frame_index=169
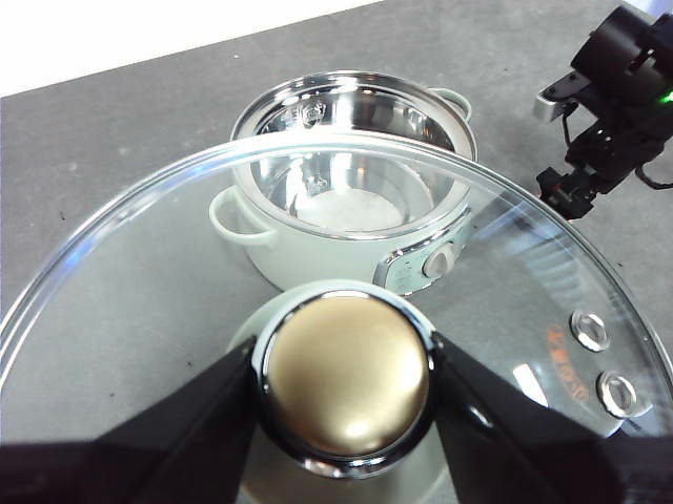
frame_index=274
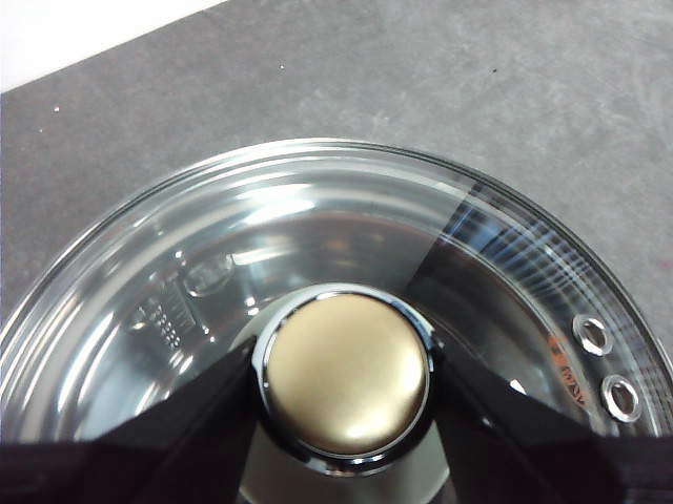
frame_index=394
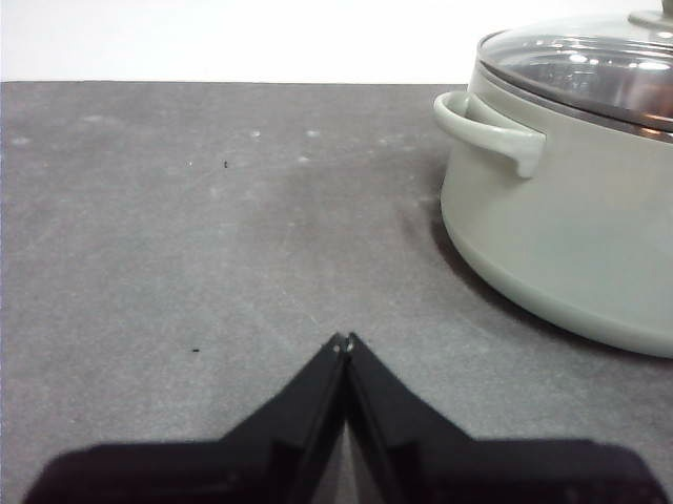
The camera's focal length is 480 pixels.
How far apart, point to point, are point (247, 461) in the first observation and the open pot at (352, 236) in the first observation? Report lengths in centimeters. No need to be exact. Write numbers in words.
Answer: twenty-nine centimetres
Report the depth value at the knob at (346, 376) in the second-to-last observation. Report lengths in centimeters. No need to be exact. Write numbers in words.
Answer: ten centimetres
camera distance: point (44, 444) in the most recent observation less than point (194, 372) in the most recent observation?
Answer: yes
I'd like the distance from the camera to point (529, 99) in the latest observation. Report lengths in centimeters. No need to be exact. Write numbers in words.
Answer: twenty-four centimetres
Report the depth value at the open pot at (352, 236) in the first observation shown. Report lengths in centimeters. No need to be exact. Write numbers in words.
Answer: thirty-nine centimetres
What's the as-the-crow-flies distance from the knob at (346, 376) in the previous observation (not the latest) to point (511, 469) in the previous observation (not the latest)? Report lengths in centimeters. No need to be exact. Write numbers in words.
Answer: four centimetres
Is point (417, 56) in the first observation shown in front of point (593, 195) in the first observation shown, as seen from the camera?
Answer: no
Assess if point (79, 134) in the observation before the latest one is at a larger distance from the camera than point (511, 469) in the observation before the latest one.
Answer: yes
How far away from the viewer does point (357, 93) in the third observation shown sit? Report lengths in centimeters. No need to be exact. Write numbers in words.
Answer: sixty-seven centimetres
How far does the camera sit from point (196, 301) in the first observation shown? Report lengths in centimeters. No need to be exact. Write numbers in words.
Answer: fifty centimetres
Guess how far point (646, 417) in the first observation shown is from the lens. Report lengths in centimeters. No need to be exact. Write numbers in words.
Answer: thirty-eight centimetres
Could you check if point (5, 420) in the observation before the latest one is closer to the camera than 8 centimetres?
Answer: no
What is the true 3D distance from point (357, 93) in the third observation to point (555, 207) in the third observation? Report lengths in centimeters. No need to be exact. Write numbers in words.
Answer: forty-eight centimetres
